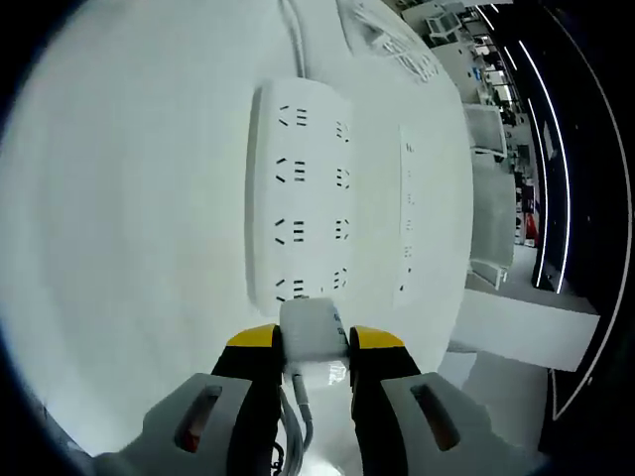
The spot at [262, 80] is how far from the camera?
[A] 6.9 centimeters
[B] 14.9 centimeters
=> B
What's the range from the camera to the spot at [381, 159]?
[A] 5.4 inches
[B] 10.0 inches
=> B
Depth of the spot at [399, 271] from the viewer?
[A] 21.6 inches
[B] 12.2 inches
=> B
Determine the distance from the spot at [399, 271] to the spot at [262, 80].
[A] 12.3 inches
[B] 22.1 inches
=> A
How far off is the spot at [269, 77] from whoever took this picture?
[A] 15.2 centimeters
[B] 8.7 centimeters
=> A
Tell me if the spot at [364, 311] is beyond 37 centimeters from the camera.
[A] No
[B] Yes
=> A
